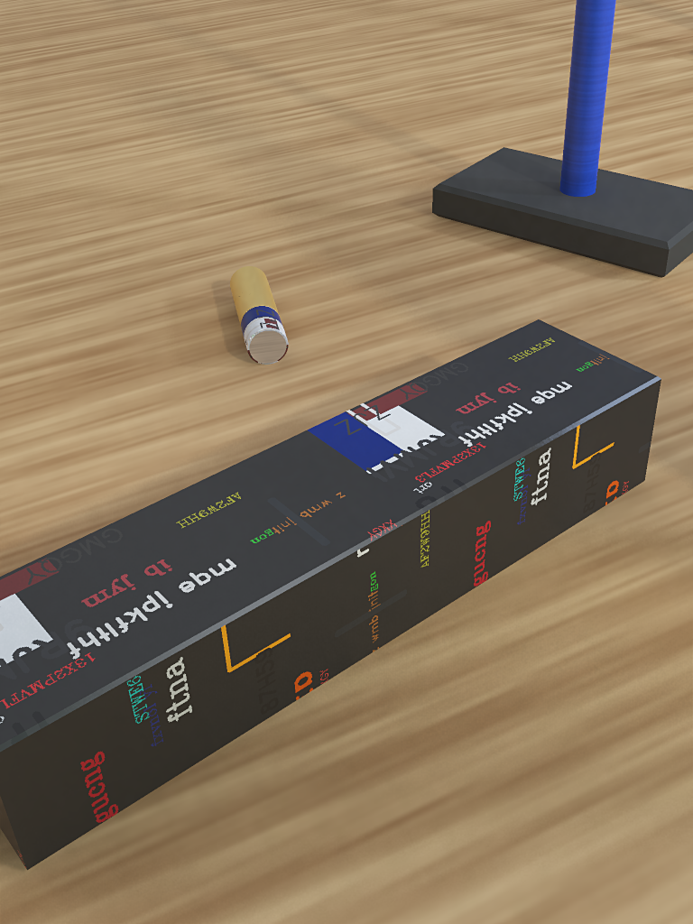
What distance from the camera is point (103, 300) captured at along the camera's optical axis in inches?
16.37

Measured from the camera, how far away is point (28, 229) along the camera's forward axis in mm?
473

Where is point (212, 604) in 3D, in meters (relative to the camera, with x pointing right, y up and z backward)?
(-0.028, -0.030, -0.224)

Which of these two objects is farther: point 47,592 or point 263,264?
point 263,264

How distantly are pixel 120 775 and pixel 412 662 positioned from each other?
0.245ft

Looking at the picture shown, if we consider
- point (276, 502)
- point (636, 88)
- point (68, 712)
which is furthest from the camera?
point (636, 88)

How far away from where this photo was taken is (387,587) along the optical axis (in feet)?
0.825

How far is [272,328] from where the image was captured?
364mm

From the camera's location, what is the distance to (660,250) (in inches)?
16.03

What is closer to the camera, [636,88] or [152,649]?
[152,649]

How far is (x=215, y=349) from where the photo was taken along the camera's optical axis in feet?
1.253

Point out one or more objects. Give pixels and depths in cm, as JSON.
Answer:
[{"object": "battery", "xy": [258, 316], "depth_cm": 37.1}]

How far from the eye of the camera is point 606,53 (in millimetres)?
411

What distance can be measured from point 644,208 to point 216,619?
290 millimetres

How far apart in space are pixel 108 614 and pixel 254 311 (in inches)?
6.87

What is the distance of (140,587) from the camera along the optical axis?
0.229 meters

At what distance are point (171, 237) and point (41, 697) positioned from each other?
29.2 cm

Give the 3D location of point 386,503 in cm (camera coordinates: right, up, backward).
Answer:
(0.9, -1.0, -24.9)
